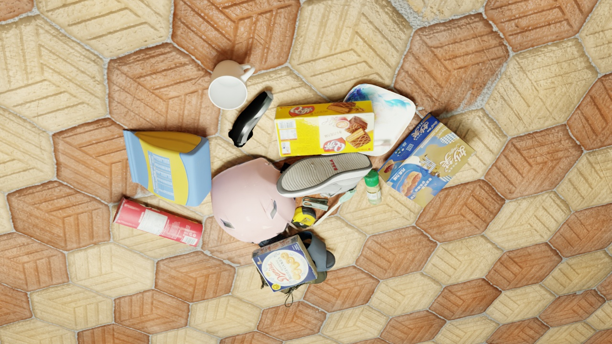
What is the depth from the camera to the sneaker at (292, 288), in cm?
138.0
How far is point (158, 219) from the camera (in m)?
1.175
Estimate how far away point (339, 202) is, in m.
1.241
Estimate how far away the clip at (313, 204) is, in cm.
125.7
